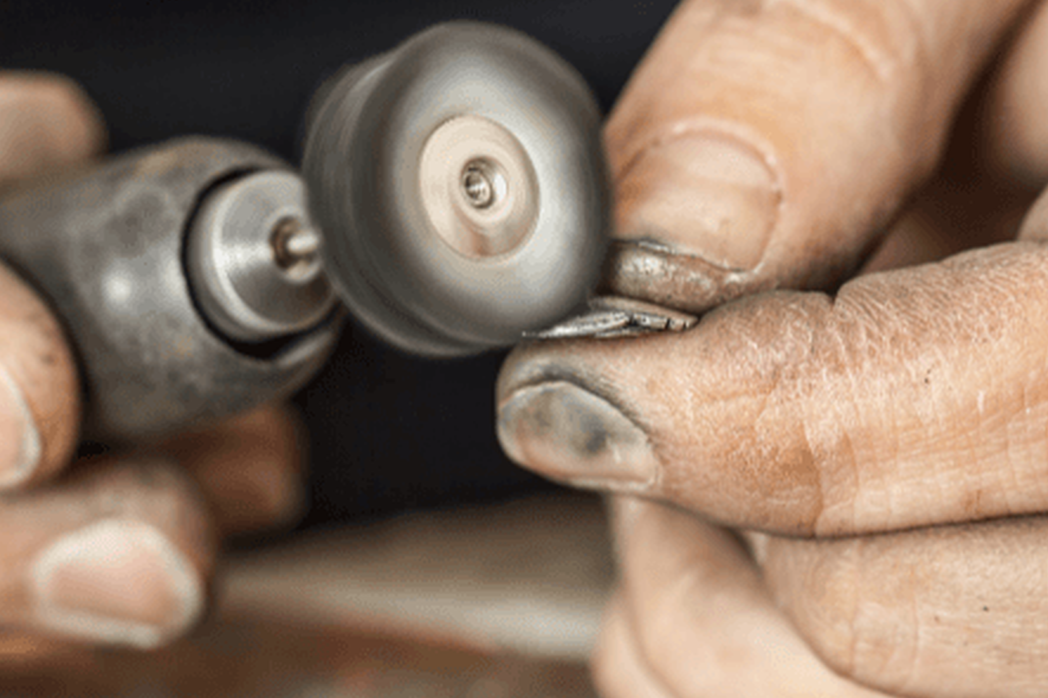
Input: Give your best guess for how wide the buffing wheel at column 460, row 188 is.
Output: roughly 0.025 metres
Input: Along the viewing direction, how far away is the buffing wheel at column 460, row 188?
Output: roughly 0.120 metres
